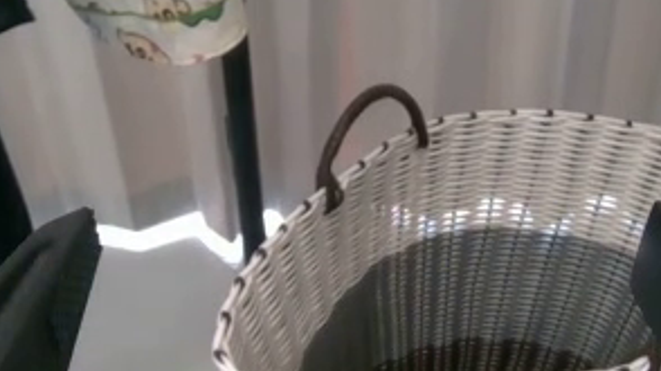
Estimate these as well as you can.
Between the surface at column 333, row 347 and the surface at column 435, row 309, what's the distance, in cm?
20.3 cm.
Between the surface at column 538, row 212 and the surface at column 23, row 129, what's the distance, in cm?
94.5 cm.
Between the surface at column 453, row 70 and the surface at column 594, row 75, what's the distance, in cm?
27.4 cm.
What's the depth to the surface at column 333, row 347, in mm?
729 mm.
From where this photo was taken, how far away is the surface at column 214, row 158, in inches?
52.3 in.
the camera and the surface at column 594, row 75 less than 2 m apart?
Yes.
